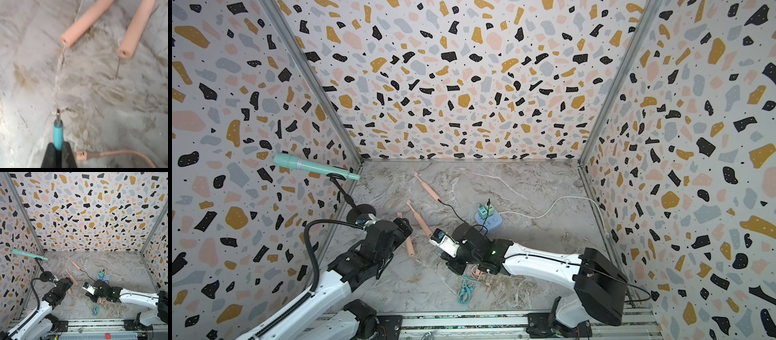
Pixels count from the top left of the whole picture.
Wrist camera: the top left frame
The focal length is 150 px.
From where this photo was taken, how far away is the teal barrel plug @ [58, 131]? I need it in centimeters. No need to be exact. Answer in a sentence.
The camera is separated from the teal barrel plug @ [58, 131] by 9 cm.
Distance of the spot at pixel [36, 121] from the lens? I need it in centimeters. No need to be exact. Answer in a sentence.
In this image, the depth of the spot at pixel [36, 121] is roughly 22 cm.
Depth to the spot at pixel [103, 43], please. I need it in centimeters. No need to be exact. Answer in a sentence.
From the lens, the spot at pixel [103, 43] is about 27 cm away.
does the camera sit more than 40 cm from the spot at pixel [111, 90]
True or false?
false
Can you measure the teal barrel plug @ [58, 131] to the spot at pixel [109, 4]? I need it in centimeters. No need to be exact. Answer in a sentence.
The teal barrel plug @ [58, 131] and the spot at pixel [109, 4] are 26 cm apart.
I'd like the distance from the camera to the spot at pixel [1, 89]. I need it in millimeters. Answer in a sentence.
From the lens, the spot at pixel [1, 89] is about 227 mm away.
